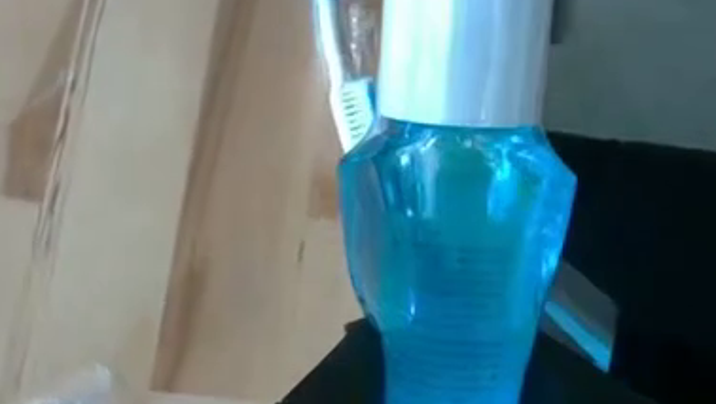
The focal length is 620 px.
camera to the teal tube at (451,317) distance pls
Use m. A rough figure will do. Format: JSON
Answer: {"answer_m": 0.09}
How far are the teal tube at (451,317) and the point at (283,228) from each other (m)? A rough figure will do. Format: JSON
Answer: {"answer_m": 0.14}
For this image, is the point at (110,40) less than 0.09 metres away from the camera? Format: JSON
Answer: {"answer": false}
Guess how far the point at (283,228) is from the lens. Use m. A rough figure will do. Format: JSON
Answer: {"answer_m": 0.22}
